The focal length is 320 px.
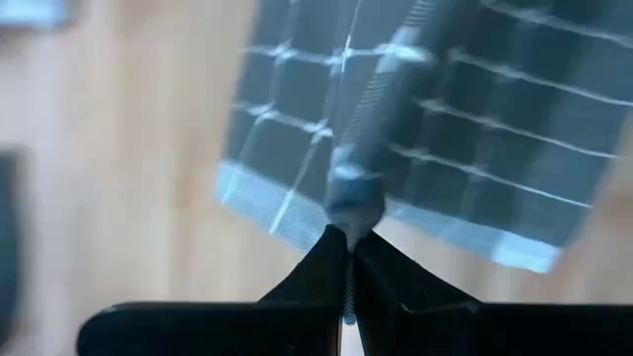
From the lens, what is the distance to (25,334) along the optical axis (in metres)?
0.230

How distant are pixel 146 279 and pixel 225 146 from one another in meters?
0.108

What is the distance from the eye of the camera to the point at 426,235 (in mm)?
207

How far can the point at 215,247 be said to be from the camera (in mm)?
212

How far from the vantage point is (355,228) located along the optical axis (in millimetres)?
92

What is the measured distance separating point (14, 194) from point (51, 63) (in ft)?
0.298

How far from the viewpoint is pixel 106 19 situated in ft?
0.623

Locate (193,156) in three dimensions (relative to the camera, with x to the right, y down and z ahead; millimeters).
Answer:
(-80, -16, 202)

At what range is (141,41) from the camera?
0.191m

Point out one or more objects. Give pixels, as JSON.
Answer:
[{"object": "towel", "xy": [351, 194]}]

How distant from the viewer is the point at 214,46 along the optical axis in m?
0.191

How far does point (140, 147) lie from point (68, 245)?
88mm

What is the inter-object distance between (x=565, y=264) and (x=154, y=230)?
271 mm

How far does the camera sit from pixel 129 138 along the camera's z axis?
0.202 metres

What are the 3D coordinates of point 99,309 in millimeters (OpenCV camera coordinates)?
(-155, 90, 224)
